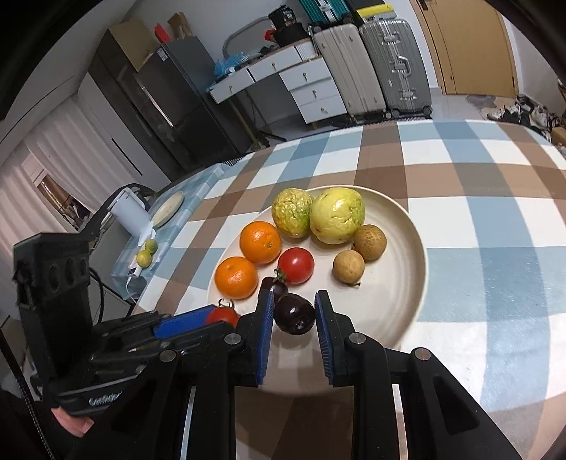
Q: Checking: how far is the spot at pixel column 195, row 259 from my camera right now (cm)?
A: 31.9 cm
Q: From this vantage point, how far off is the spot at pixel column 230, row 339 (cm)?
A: 7.8 cm
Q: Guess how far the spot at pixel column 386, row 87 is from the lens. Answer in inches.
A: 48.7 in
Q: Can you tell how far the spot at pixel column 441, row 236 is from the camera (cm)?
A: 16.7 cm
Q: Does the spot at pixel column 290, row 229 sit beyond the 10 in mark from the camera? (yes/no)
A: no
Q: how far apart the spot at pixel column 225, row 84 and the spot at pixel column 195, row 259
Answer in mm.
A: 2061 mm
